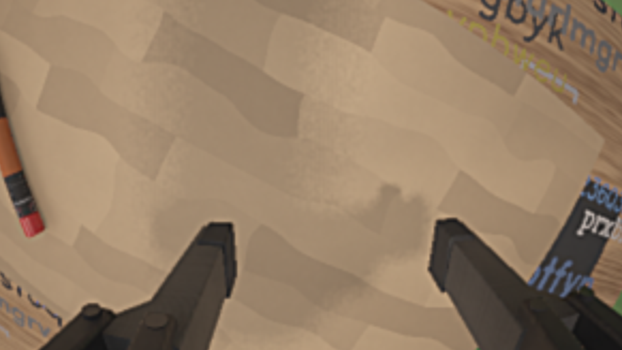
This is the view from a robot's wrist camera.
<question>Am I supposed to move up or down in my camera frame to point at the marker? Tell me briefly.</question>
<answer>Up, in the image.</answer>
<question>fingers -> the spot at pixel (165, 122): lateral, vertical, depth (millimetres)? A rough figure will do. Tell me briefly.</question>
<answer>78mm left, 32mm up and 63mm forward.</answer>
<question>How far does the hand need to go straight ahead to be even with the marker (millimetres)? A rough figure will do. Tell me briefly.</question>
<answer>Approximately 52mm.</answer>
